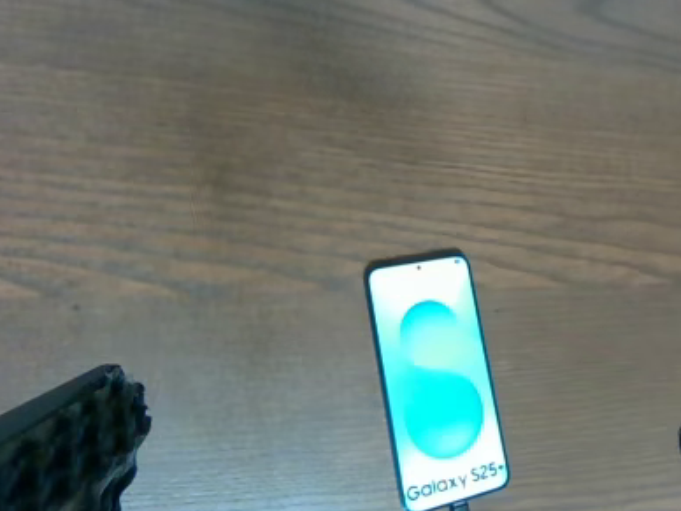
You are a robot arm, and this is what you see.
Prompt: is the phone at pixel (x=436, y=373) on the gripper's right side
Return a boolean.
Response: True

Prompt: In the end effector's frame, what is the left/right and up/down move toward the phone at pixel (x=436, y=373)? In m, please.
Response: Right 0.012 m; down 0.194 m

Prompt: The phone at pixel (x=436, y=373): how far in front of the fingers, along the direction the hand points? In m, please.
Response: 0.219 m

